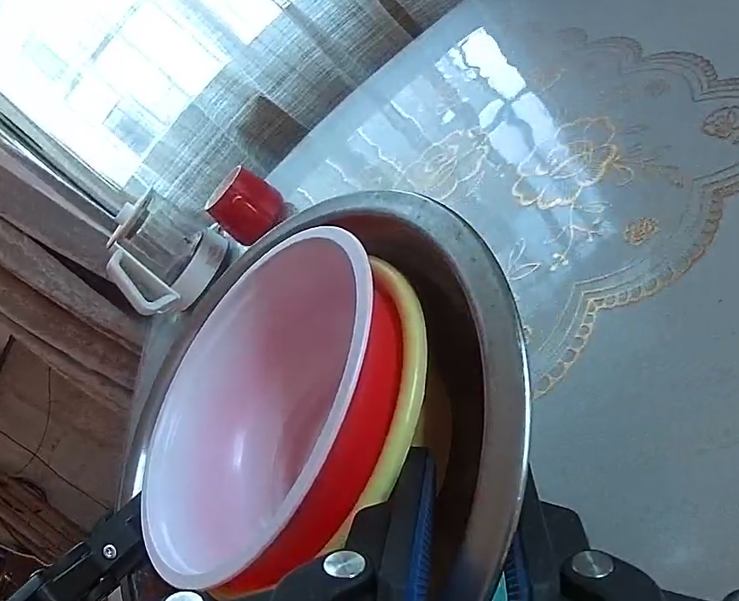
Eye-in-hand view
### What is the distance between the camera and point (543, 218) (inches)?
Estimated at 12.8 in.

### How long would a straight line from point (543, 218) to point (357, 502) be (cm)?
Around 26.4 cm.

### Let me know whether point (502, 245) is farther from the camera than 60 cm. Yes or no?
no

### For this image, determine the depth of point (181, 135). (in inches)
44.0 in or so.

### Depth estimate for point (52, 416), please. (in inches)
Roughly 57.0 in from the viewpoint.

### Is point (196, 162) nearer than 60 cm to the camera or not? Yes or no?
no

